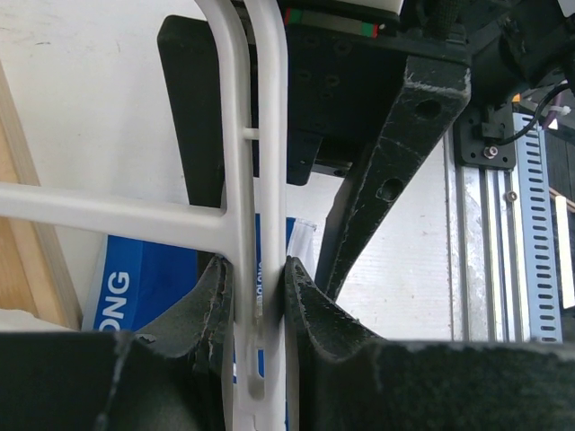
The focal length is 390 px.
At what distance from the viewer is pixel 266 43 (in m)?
0.109

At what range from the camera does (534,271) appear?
1.411 ft

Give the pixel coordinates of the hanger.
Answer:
[60,208]

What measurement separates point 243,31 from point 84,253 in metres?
0.278

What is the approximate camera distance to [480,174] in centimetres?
44.1

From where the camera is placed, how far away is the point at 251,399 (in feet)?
0.490

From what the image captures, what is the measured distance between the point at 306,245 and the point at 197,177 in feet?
0.740

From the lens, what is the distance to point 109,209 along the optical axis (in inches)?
5.49

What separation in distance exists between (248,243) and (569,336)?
0.445 m

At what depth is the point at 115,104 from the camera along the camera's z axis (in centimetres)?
35.6

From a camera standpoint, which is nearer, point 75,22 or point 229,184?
point 229,184

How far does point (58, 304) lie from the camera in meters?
0.267

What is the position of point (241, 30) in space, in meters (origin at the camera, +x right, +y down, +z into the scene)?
(-0.014, -0.054, 0.114)

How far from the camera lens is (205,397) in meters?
0.076

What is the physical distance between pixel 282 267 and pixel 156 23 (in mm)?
350

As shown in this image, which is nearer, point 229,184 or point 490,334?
point 229,184

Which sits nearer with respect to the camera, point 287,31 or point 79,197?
point 287,31

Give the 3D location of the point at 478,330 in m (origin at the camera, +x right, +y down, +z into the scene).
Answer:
(0.193, 0.117, 0.402)
